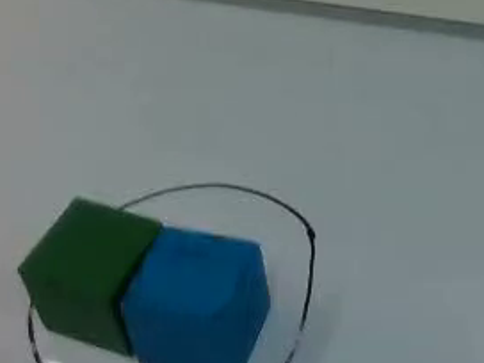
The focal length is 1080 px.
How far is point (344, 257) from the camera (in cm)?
56.4
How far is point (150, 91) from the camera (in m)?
0.678
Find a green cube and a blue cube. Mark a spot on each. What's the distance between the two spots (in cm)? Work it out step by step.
Green cube: pixel (77, 273), depth ≈ 50.0 cm
Blue cube: pixel (196, 299), depth ≈ 48.1 cm
Offset across the image ≈ 5.8 cm
Depth offset = 50.0 - 48.1 = 1.9 cm
Distance = sqrt(offset across the image^2 + depth offset^2) = sqrt(5.8^2 + 1.9^2) = 6.1 cm
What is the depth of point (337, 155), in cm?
62.3
